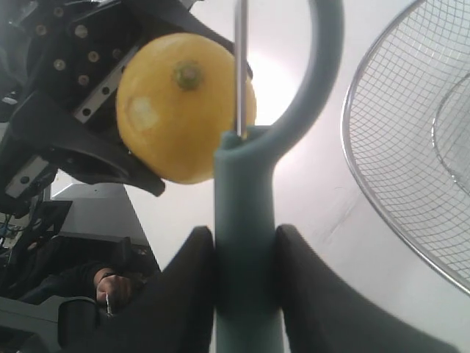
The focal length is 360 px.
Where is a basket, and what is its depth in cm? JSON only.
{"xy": [411, 140], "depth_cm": 31.9}
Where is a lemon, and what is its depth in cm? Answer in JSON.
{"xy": [172, 110], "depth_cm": 11.8}
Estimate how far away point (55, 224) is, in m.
1.637
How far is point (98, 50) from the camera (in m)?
0.178
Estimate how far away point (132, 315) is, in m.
0.068
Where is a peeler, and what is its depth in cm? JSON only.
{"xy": [245, 198], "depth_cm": 9.9}
